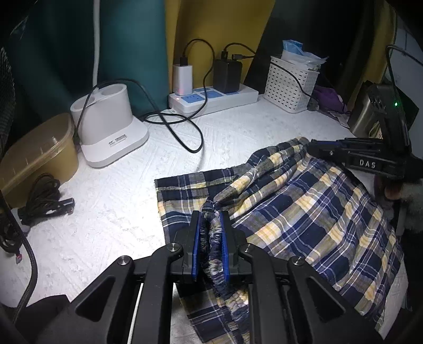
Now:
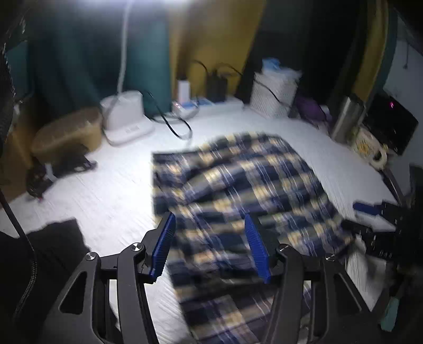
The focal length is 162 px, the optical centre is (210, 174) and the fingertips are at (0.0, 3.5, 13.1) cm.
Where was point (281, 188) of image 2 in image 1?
[346, 216]
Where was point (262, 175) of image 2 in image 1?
[329, 209]
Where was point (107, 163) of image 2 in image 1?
[87, 199]
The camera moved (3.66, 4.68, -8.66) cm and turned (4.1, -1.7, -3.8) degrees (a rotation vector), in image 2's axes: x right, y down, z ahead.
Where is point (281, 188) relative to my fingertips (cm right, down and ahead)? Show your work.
Same point in image 1: (346, 216)
Lens distortion: too large to triangulate
Estimated depth ~ 19.3 cm
Right of the camera ~ 9.1 cm
Down from the camera ~ 1.8 cm
From the fingertips = (right, down, depth) - fingertips = (9.1, 1.8, 19.3) - (0.0, 3.5, 13.1) = (9.1, -1.7, 6.2) cm
Between the fingers? no
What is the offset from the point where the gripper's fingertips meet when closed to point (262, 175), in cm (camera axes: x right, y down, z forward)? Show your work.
Same point in image 1: (329, 209)
Lens distortion: too large to triangulate
Estimated depth ~ 19.3 cm
Right of the camera ~ 6.4 cm
Down from the camera ~ 0.1 cm
From the fingertips = (right, down, depth) - fingertips = (6.4, 0.1, 19.3) - (0.0, 3.5, 13.1) = (6.4, -3.4, 6.2) cm
Between the fingers? no
